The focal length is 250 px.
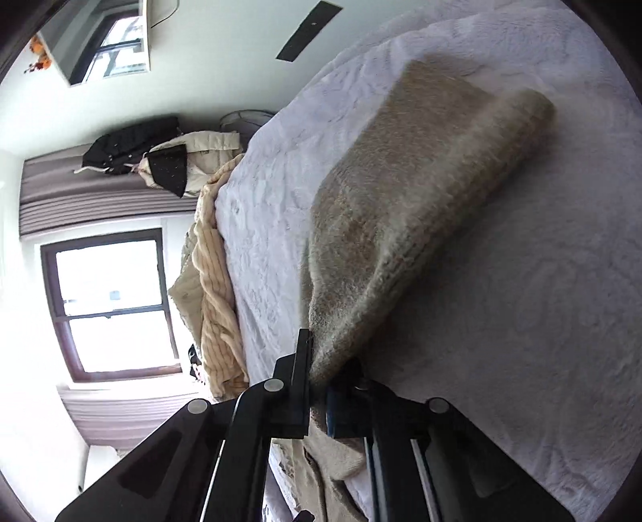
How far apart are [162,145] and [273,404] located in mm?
1676

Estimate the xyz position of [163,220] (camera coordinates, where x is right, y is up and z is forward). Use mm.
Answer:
(-1251, 439, 1699)

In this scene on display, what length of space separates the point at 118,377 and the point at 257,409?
8.631ft

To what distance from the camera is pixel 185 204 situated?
61.55 inches

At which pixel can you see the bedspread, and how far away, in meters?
(521,321), 0.075 meters

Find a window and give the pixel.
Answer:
(112,301)

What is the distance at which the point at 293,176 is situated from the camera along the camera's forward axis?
0.230 m

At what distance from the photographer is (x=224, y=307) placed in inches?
24.26

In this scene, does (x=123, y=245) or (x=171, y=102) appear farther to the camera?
(x=123, y=245)

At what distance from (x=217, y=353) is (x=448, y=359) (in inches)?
25.84

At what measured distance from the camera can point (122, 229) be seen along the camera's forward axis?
1.547 m

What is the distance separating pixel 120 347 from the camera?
1.706 m

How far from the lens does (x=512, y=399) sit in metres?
0.075

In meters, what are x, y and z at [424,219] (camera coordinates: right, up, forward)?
(0.040, 0.020, 0.085)

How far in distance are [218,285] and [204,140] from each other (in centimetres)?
119.5

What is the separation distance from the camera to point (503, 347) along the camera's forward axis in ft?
0.264

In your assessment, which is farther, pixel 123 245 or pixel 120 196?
pixel 123 245

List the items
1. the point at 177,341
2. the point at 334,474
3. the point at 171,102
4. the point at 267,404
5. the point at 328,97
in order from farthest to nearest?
the point at 177,341
the point at 171,102
the point at 334,474
the point at 328,97
the point at 267,404

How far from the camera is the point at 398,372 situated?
0.125 m
